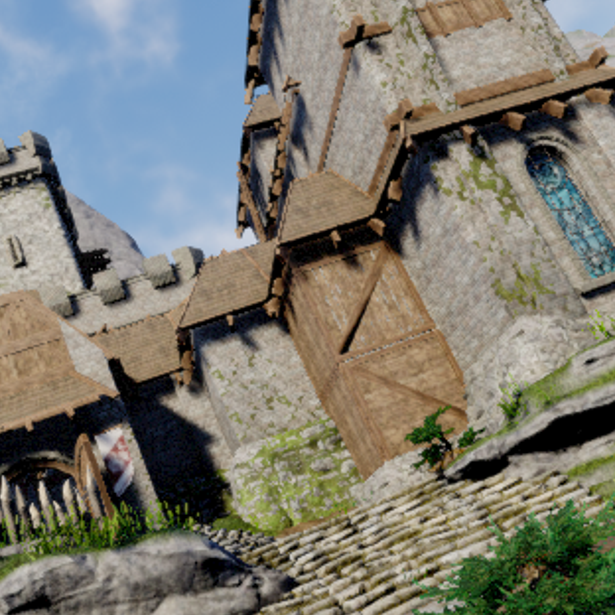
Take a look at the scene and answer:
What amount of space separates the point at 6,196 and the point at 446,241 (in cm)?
3753

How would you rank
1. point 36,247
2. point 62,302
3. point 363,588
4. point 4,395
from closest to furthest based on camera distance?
point 363,588 < point 4,395 < point 62,302 < point 36,247

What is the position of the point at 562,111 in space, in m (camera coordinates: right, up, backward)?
(6.22, 4.58, -16.96)

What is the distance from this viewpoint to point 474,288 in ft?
52.2

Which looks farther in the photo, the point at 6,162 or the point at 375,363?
the point at 6,162

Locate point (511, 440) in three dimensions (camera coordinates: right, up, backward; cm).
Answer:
(408, -273, -1255)

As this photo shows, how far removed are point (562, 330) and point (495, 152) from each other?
5104mm

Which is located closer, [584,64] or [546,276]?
[546,276]

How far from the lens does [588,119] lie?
691 inches

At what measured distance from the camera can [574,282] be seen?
50.5ft

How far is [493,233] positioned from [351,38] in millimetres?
6577

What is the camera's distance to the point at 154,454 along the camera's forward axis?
20.8 metres

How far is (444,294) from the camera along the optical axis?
1725 cm

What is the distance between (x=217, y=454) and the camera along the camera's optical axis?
21.0 m

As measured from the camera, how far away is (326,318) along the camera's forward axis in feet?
57.2

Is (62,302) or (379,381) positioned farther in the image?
(62,302)

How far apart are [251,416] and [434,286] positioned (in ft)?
21.4

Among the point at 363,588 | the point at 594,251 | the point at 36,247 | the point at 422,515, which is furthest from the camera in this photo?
the point at 36,247

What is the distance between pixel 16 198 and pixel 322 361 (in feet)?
114

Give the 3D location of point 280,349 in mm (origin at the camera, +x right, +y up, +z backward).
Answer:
(-865, -1472, -20088)

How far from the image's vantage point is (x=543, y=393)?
1255cm

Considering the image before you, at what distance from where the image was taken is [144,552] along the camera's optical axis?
31.5 ft

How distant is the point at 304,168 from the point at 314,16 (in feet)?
16.1
